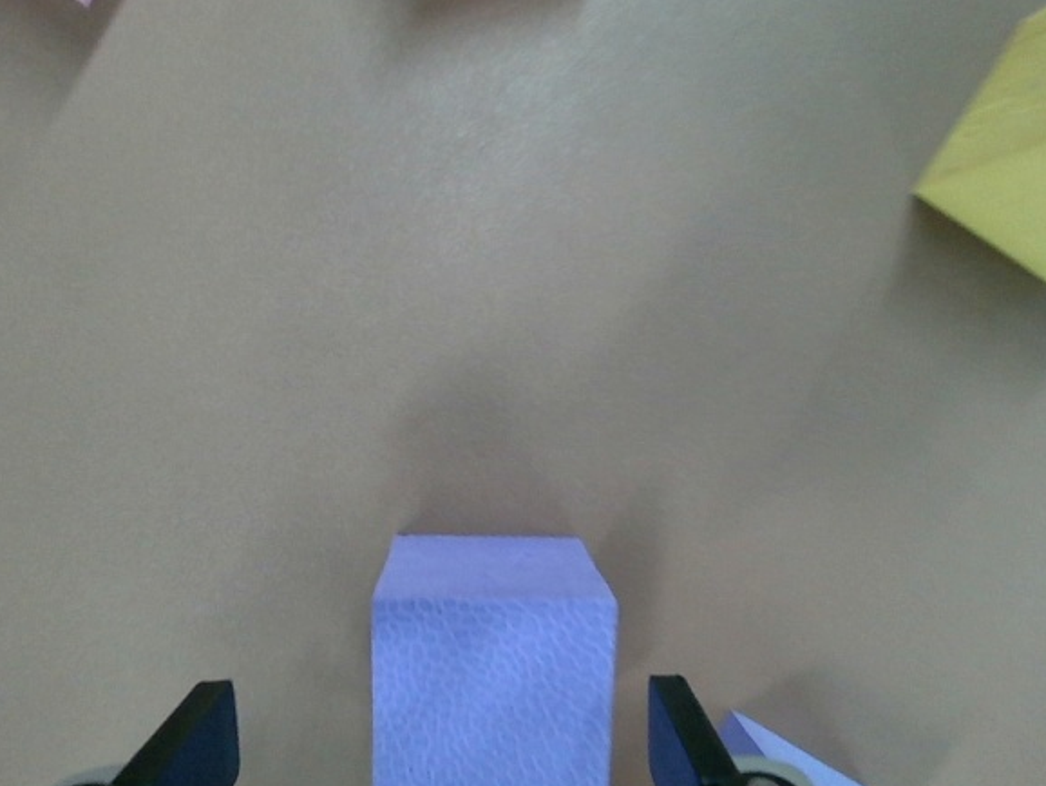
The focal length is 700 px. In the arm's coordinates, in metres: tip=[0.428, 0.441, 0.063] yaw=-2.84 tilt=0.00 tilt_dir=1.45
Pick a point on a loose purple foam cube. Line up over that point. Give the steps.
Loose purple foam cube: at (494, 676)
Spot straight below the gripper: (443, 688)
Offset right in the picture: about 0.012 m
Offset up in the picture: about 0.002 m
Picture right, in the arm's axes = (cos(yaw), sin(yaw)) = (cos(-2.84), sin(-2.84)) = (-0.955, -0.297)
Picture up, in the arm's axes = (-sin(yaw), cos(yaw)) = (0.297, -0.955)
Move = offset right * picture right + offset up * picture up = 0.012 * (-0.955, -0.297) + 0.002 * (0.297, -0.955) = (-0.011, -0.005) m
New position = tip + move = (0.428, 0.441) + (-0.011, -0.005) = (0.417, 0.436) m
Length of the move = sqrt((-0.011)^2 + (-0.005)^2) = 0.012 m
Lined up before moving (within 0.02 m)? 0.012 < 0.02, so yes
